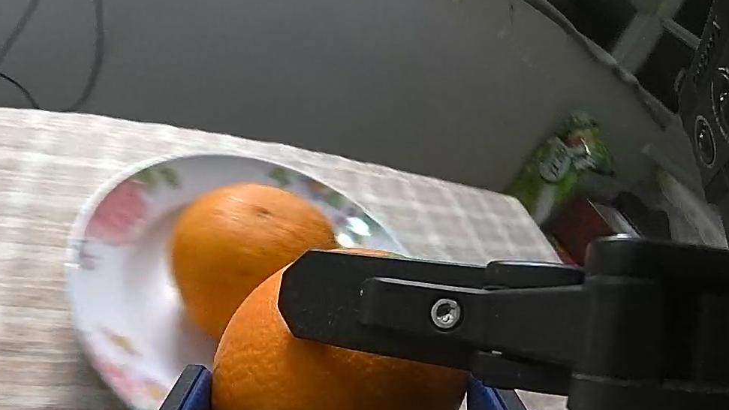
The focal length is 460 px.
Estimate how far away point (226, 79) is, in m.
0.583
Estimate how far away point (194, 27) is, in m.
0.510
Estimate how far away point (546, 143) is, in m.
0.859
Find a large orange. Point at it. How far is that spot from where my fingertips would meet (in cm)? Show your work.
Where the fingertips would meet: pixel (342, 371), depth ≈ 13.1 cm
Large orange: pixel (245, 230), depth ≈ 17.9 cm
Forward = object depth - fingertip depth = 17.9 - 13.1 = 4.8 cm
Right of the fingertips ≈ -3.8 cm
Down from the fingertips ≈ -4.3 cm
Straight-line distance = sqrt(forward^2 + right^2 + down^2) = sqrt(4.8^2 + (-3.8)^2 + (-4.3)^2) = 7.5 cm
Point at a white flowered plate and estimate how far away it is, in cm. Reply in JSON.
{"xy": [136, 336], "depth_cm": 17.1}
